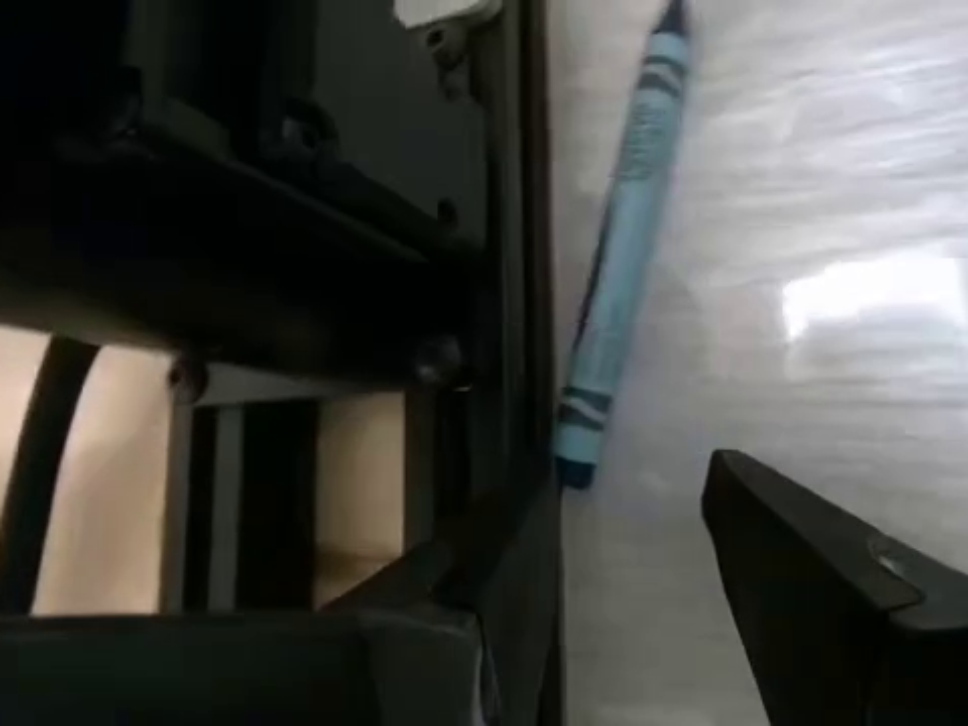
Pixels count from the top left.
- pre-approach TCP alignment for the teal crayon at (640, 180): 0 centimetres to the right, 5 centimetres up.
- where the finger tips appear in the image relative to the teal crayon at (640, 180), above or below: Below.
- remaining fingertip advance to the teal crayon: 2 centimetres.
